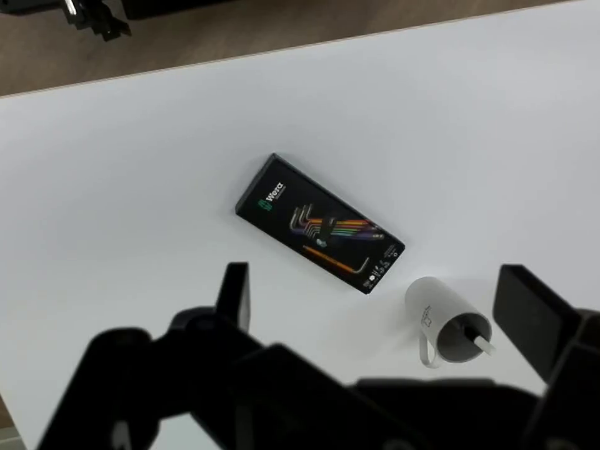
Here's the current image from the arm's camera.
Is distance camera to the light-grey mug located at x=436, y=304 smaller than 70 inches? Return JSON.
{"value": true}
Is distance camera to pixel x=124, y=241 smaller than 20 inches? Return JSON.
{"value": false}
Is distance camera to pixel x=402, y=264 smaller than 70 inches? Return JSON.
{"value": true}
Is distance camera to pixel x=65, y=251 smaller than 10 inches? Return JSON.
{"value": false}
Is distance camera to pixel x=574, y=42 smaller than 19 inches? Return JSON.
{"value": false}
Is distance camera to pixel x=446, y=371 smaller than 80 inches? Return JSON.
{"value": true}
